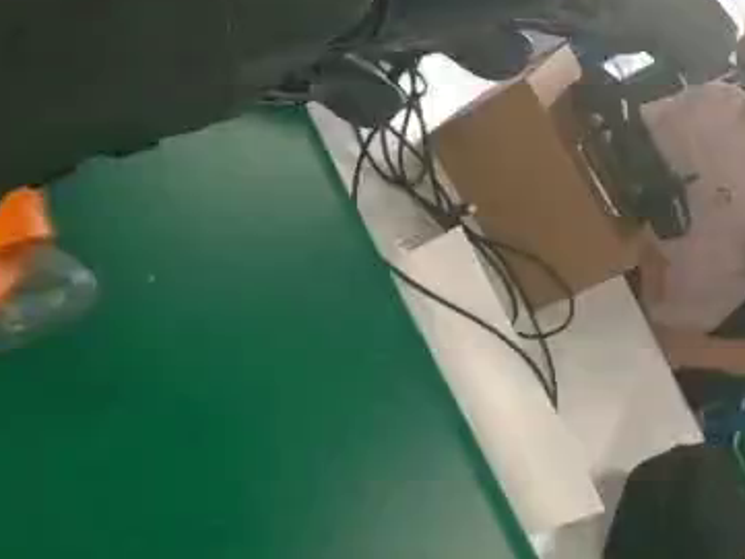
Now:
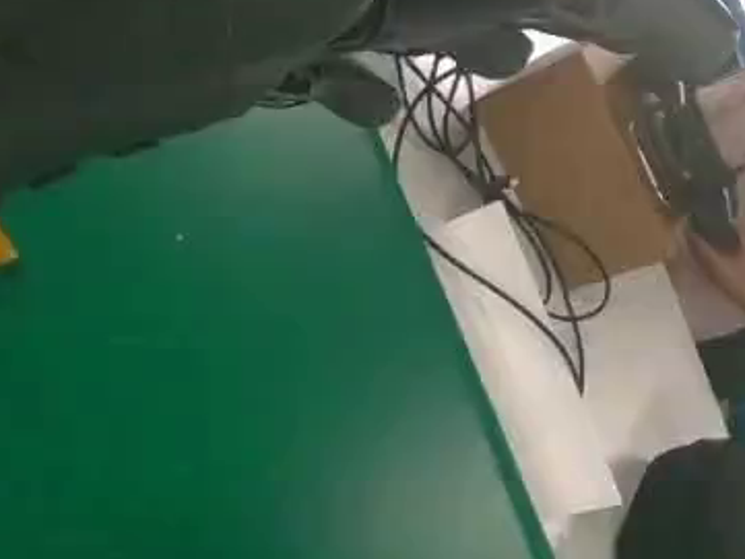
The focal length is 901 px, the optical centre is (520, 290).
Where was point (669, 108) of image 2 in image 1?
[614, 125]
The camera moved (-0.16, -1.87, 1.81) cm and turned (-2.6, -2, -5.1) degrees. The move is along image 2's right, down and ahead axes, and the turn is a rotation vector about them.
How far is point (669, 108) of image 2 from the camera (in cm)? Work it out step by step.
Match in image 1: (614, 125)
Lens distortion: small
With the camera's turn undone = (614, 125) rotated by (2.6, 2, 5.1) degrees = (663, 92)
Parallax in y = 92 - 108 = -16 px
Pixels from centre = 92 - 290 = -198 px
Depth = (focal length * move down - pixels from centre * move ahead) / parallax = (901 * (-1.87) - (-198) * 1.81) / (-16) = (-1684.87 - (-358.38)) / (-16) = -1326.49 / (-16) = 82.9 cm
